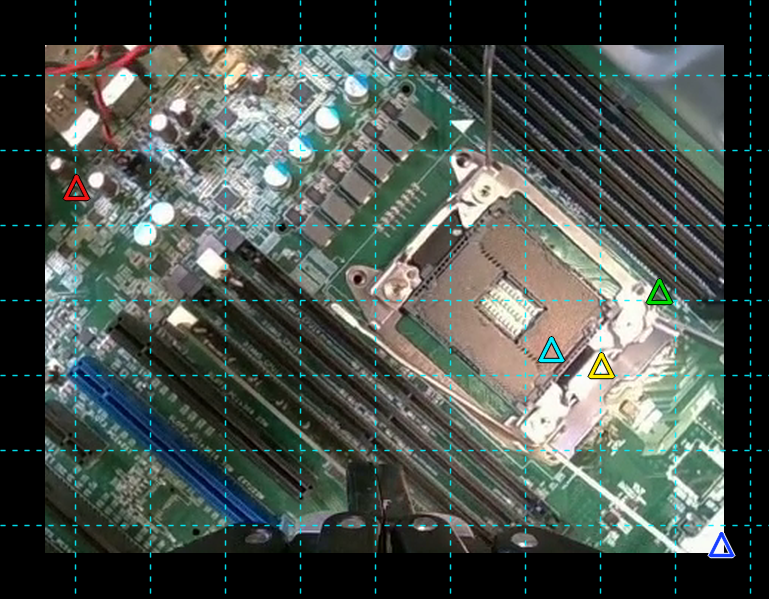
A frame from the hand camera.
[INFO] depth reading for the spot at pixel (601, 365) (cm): 21.1
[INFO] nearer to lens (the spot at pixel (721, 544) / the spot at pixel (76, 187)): spot at pixel (721, 544)
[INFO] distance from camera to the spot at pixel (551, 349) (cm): 21.3
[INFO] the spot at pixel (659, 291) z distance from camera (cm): 22.0
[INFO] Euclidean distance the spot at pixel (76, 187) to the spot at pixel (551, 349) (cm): 17.8
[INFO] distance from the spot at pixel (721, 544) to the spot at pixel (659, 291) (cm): 9.1
